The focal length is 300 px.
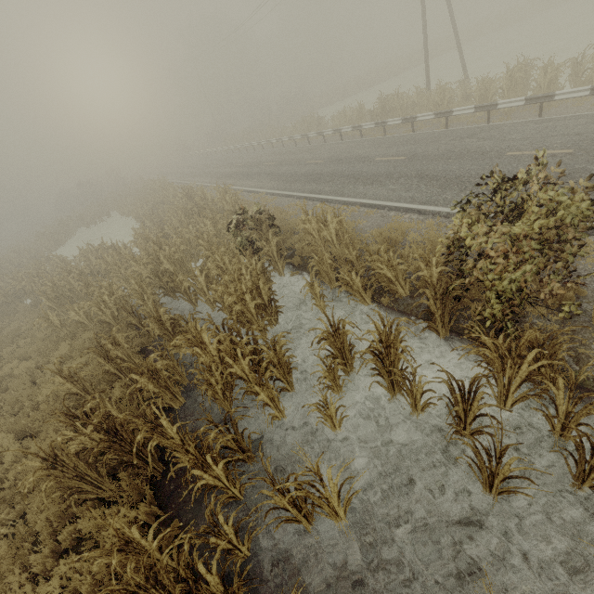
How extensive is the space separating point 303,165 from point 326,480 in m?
17.8

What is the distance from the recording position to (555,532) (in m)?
3.53

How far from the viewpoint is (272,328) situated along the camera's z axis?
821cm

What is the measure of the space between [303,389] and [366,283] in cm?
331

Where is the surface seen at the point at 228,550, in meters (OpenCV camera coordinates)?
(-0.88, 3.27, 3.82)

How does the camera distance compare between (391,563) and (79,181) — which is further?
(79,181)

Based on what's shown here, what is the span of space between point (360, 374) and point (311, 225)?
4398mm

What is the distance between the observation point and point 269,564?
13.6 ft

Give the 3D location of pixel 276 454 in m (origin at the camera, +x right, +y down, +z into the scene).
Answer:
(-0.38, 2.85, 5.37)

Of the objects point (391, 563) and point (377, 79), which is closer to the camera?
point (391, 563)

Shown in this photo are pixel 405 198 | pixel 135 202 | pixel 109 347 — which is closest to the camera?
pixel 109 347

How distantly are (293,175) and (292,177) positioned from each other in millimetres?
284

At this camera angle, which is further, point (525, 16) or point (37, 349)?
point (525, 16)

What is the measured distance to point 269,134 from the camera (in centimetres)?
3266

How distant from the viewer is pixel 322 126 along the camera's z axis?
2686 cm

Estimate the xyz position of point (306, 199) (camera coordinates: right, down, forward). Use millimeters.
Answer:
(468, -4698, 14250)

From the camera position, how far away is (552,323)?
5.03m

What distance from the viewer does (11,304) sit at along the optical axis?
1645 centimetres

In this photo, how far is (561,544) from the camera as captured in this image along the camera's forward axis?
344 cm

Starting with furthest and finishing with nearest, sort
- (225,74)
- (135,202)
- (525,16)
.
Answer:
(225,74) > (525,16) > (135,202)
